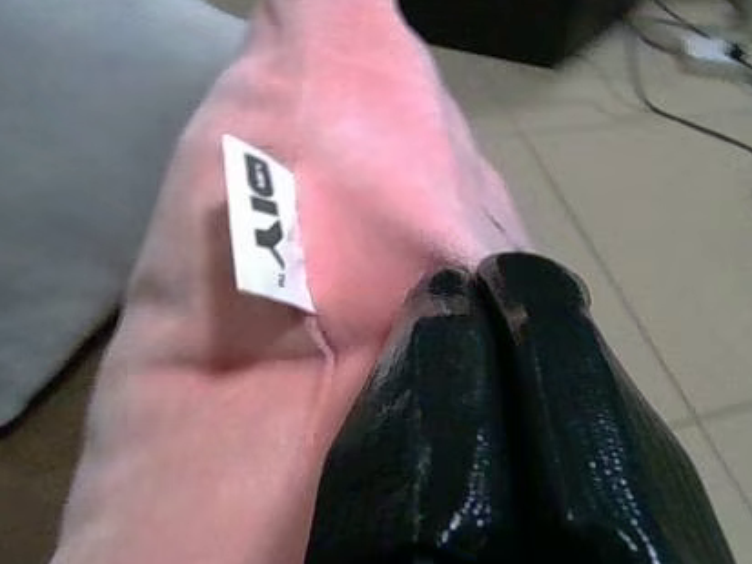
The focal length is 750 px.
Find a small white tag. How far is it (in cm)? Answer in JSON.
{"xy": [266, 222], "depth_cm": 12.6}
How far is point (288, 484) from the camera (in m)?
0.103
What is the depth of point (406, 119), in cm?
14.3
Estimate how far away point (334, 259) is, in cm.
12.2
